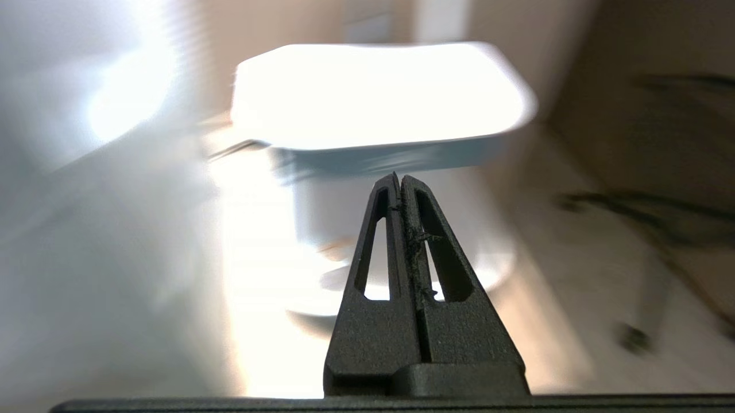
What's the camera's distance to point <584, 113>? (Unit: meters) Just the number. 2.20
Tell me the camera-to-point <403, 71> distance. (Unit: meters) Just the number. 0.59
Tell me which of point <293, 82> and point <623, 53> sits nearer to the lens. point <293, 82>
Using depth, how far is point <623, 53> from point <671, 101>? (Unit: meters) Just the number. 0.36
